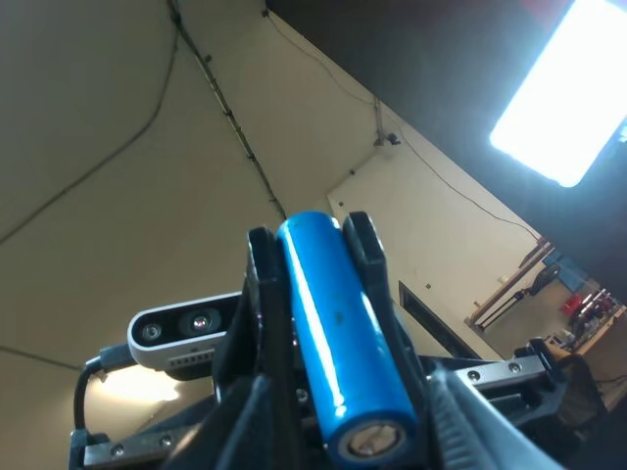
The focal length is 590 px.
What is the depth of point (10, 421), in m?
3.059
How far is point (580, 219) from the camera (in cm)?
156.6
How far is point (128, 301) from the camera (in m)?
3.114
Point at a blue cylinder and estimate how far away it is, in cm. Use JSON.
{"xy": [366, 416], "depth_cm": 11.1}
